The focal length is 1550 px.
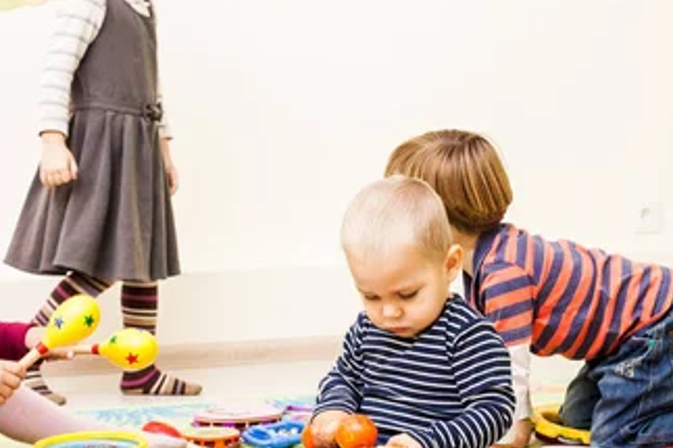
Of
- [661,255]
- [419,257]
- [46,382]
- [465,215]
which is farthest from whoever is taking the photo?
[661,255]

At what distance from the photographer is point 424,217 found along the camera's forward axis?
178cm

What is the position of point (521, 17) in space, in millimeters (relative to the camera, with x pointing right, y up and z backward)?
(444, 494, -3713)

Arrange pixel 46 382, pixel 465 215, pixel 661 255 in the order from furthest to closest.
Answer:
pixel 661 255 → pixel 46 382 → pixel 465 215

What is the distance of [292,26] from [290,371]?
0.79 metres

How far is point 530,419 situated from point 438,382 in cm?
61

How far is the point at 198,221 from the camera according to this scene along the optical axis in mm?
3443

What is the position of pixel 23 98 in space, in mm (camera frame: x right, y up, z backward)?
(-651, 260, -3263)

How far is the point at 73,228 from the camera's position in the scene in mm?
2917

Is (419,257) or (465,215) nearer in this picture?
(419,257)

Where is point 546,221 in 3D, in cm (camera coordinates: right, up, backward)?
(51, 1, -376)

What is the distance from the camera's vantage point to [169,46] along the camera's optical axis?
3385 mm

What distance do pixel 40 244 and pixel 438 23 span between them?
45.8 inches

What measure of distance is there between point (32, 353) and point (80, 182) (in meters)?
0.92

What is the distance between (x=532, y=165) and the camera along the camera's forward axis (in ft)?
12.3

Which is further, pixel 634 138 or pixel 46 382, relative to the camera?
pixel 634 138

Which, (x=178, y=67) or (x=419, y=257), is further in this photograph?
(x=178, y=67)

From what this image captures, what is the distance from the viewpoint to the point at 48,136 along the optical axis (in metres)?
2.87

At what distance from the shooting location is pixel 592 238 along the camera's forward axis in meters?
3.82

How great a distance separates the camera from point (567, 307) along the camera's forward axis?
2.29 meters

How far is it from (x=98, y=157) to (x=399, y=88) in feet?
3.03

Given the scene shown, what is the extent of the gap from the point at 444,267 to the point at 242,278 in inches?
65.9

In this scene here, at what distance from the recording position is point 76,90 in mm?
2967
